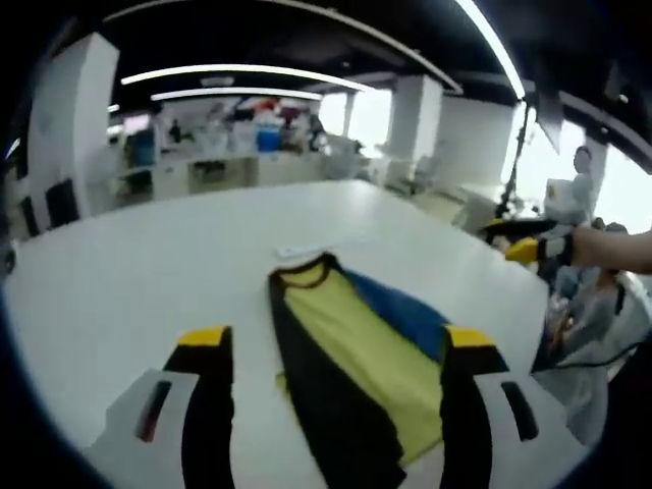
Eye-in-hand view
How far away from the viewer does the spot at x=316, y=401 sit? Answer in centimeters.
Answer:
Roughly 21.5 centimeters from the viewpoint.
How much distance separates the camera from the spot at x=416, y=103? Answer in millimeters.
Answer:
Depth: 3572 millimeters.
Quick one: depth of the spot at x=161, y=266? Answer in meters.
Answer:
Estimated at 0.393 meters.
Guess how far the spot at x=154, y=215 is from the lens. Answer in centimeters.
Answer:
About 60.0 centimeters.
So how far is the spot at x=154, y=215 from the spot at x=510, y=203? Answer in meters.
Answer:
Best guess: 1.510 meters.
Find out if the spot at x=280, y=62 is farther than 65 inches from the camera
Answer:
yes
